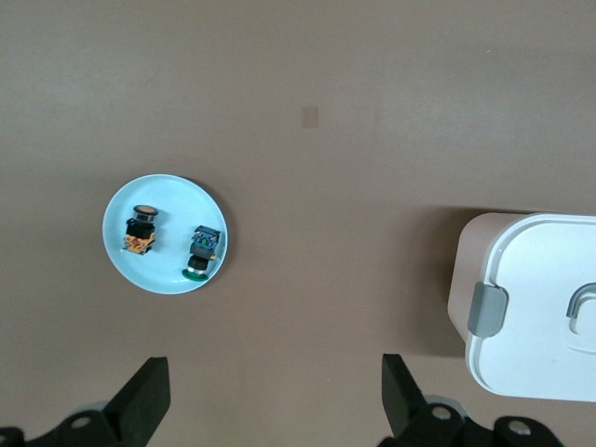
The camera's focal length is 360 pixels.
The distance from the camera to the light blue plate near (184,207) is 54.2 cm.
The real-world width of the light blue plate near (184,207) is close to 18.5 cm.
